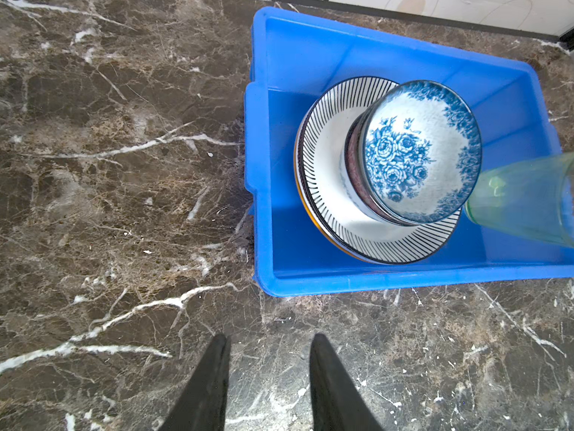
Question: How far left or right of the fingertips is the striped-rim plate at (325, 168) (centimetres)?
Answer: 6.7 cm right, approximately.

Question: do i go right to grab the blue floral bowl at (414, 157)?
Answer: yes

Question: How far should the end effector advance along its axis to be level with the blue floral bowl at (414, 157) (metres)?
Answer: 0.196 m ahead.

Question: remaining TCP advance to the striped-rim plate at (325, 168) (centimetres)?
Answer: 21.3 cm along the approach axis.

